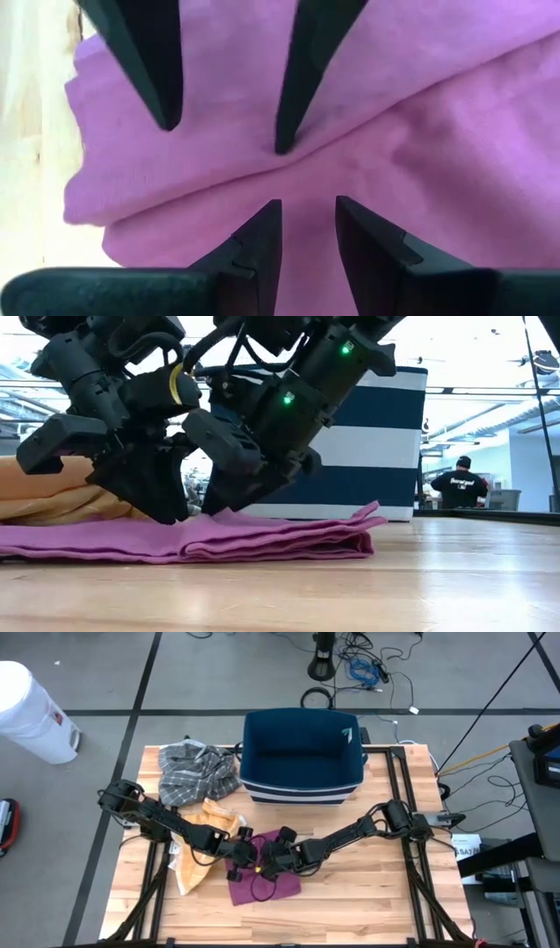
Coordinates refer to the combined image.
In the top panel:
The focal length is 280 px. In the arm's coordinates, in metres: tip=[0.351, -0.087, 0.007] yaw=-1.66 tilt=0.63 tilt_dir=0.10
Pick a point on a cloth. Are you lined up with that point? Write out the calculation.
Cloth: at (305, 206)
Where the gripper would land if it went straight down: (310, 214)
Error right in the picture ≈ -0.002 m
Error up in the picture ≈ 0.003 m
Picture right, in the arm's axes = (cos(yaw), sin(yaw)) = (cos(-1.66), sin(-1.66)) = (-0.089, -0.996)
Picture up, in the arm's axes = (-sin(yaw), cos(yaw)) = (0.996, -0.089)
Move = error right · picture right + error up · picture up = -0.002 · (-0.089, -0.996) + 0.003 · (0.996, -0.089) = (0.003, 0.002) m
Goal = tip + move = (0.351, -0.087) + (0.003, 0.002) = (0.354, -0.085) m
Length of the move = √(0.003² + 0.002²) = 0.004 m
Lined up (within 0.02 m)? 0.004 < 0.02, so yes
